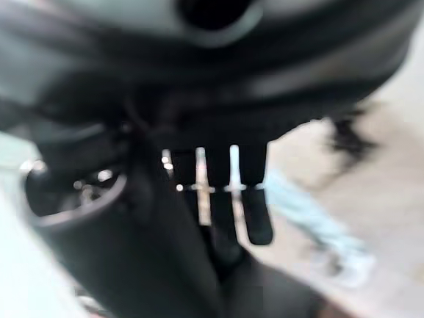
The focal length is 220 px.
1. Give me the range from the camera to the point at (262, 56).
4.8 centimetres.
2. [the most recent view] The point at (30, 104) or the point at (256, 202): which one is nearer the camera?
The point at (30, 104).
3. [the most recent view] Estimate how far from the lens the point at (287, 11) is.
4.3 centimetres.
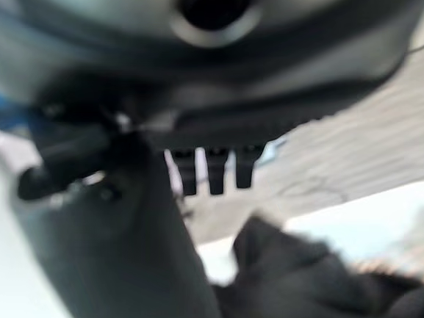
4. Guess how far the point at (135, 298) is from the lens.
8.0 centimetres.
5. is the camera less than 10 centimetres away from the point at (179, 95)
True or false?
True.
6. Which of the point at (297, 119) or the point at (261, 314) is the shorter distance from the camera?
The point at (297, 119).
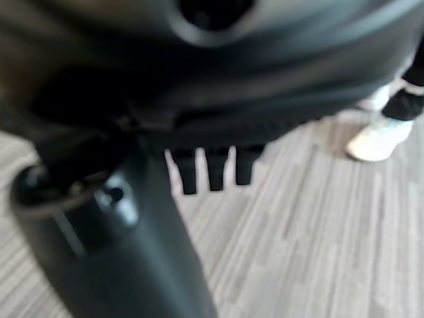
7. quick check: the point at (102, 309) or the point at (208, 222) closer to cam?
The point at (102, 309).
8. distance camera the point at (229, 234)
53.3 centimetres.
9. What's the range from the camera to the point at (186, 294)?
7.6 centimetres.
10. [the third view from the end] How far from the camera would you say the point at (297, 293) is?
11.3 centimetres.
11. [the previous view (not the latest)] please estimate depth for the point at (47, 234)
6.7 centimetres.
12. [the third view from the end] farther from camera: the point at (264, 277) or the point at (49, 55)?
The point at (264, 277).
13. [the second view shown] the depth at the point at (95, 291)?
7.6 centimetres.
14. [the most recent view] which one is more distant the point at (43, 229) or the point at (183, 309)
The point at (183, 309).
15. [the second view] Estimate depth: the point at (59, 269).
7.4 centimetres.
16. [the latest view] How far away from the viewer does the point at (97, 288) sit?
4.9 centimetres.
